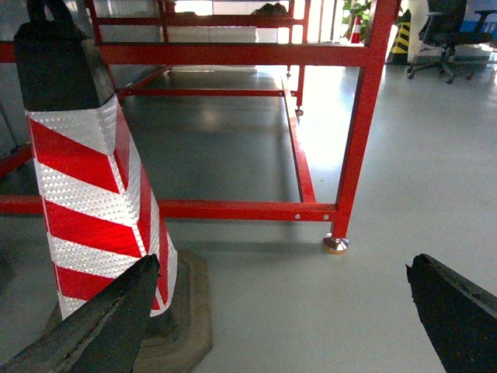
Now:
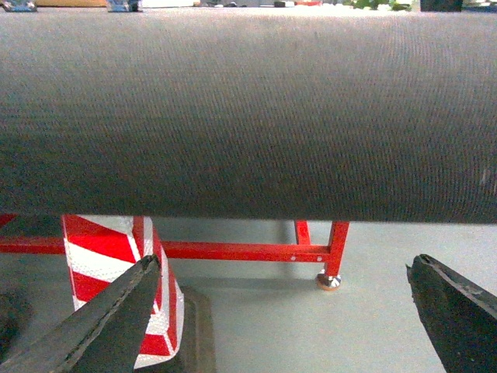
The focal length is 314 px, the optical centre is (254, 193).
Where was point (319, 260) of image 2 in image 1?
[326, 219]
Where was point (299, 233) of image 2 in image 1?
[303, 191]
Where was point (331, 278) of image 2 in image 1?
[338, 241]
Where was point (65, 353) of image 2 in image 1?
on the gripper
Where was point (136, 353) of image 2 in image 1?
on the gripper
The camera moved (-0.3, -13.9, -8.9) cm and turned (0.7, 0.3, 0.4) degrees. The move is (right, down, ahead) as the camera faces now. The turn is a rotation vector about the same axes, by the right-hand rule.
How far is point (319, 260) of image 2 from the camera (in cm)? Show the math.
In image 1: (326, 219)
Lens distortion: small
Corrected for the turn = (326, 219) rotated by (-0.7, -0.3, -0.4) degrees = (325, 222)
Disparity in y = 222 - 260 = -38 px
Pixels from centre = 222 - 193 = 29 px
Depth = (focal length × move down - pixels from centre × move ahead) / disparity = (314 × (-13.9) - 29 × (-8.9)) / (-38) = (-4364.6 - (-258.1)) / (-38) = -4106.5 / (-38) = 108.1 cm
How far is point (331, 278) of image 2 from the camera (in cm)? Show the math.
In image 1: (338, 241)
Lens distortion: small
Corrected for the turn = (338, 241) rotated by (-0.7, -0.3, -0.4) degrees = (337, 244)
Disparity in y = 244 - 278 = -34 px
Pixels from centre = 244 - 193 = 51 px
Depth = (focal length × move down - pixels from centre × move ahead) / disparity = (314 × (-13.9) - 51 × (-8.9)) / (-34) = (-4364.6 - (-453.9)) / (-34) = -3910.7 / (-34) = 115.0 cm
